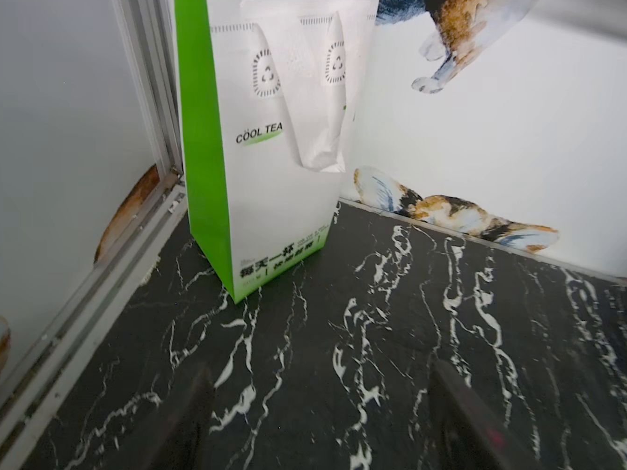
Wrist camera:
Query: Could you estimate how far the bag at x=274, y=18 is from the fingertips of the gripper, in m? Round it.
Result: About 0.16 metres.
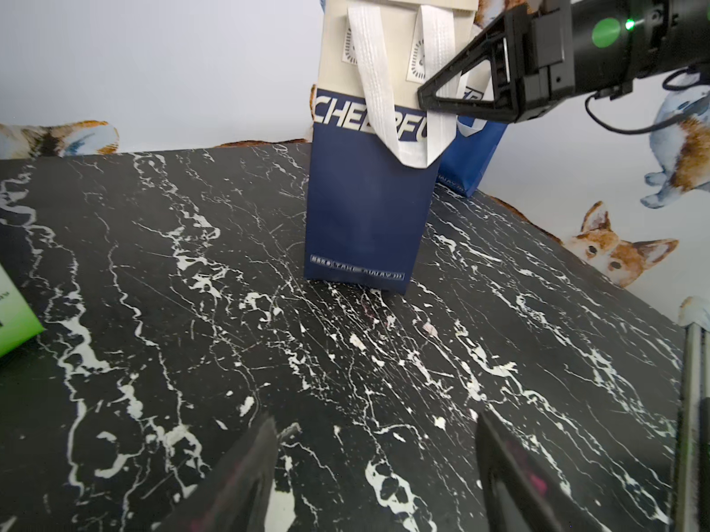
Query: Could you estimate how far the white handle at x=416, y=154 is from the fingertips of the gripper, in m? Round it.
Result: About 0.22 metres.
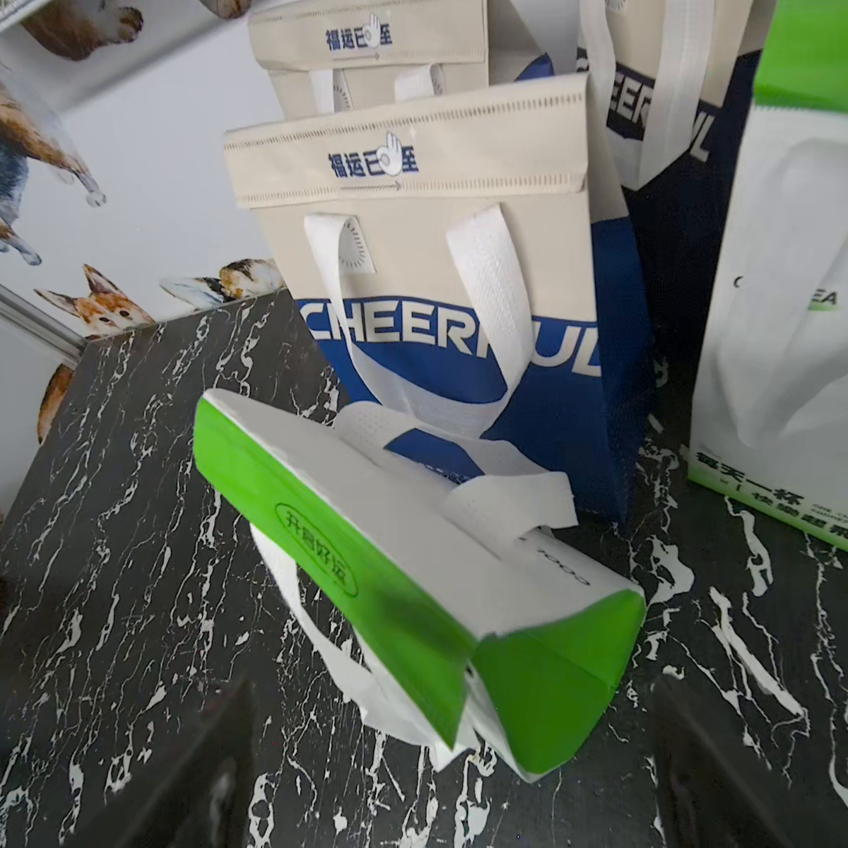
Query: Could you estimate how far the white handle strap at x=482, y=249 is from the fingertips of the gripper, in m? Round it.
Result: About 0.16 metres.
